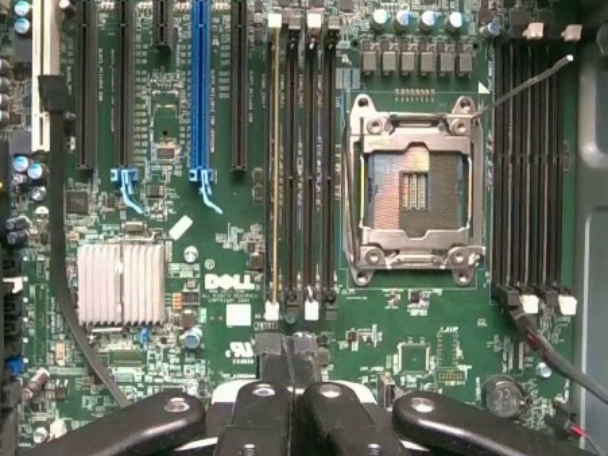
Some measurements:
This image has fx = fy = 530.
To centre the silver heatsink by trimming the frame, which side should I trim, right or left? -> right
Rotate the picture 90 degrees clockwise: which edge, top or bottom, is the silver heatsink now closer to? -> top
